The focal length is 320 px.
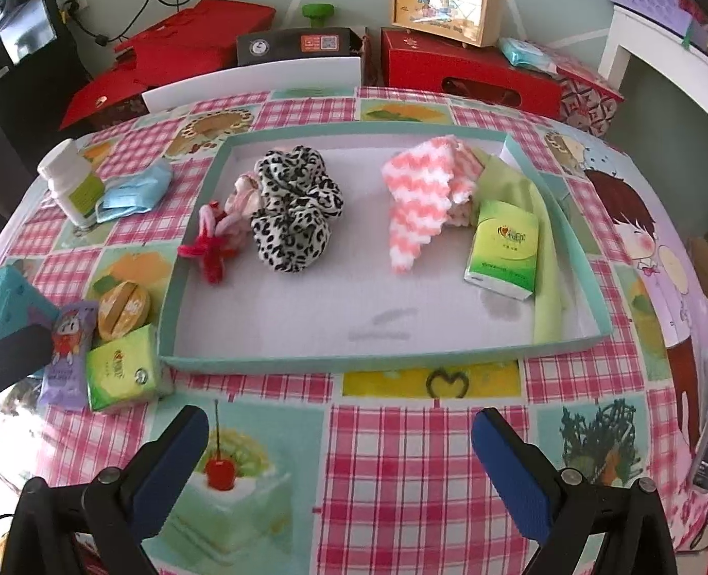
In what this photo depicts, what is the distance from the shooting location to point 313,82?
0.428 metres

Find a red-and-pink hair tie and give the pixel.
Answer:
[219,233]

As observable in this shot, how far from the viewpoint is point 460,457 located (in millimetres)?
153

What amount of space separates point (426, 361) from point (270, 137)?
25.4 cm

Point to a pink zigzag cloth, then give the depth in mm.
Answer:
(427, 195), 211 mm

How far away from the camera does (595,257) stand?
0.231 m

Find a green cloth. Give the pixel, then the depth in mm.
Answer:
(546, 241), 200 mm

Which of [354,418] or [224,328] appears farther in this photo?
[224,328]

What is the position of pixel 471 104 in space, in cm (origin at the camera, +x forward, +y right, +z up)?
(37.3, 16.8, 26.2)

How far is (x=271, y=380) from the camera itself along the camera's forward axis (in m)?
0.180

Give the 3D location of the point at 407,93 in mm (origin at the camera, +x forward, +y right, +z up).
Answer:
(379, 77, 272)

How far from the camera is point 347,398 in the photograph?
17.4 centimetres

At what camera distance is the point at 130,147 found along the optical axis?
0.349 m

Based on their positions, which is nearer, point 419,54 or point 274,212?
point 274,212

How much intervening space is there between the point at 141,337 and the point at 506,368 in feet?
0.781

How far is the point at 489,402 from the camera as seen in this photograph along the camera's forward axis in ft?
0.557

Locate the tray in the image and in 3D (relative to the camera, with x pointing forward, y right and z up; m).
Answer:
(332, 362), at (0.168, -0.012, -0.041)

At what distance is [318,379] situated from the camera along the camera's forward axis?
0.180 metres

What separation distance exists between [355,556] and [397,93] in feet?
1.604

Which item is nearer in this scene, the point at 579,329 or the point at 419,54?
the point at 579,329

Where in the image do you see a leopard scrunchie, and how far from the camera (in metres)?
(298, 210), 0.204 metres

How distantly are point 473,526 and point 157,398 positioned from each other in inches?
8.21
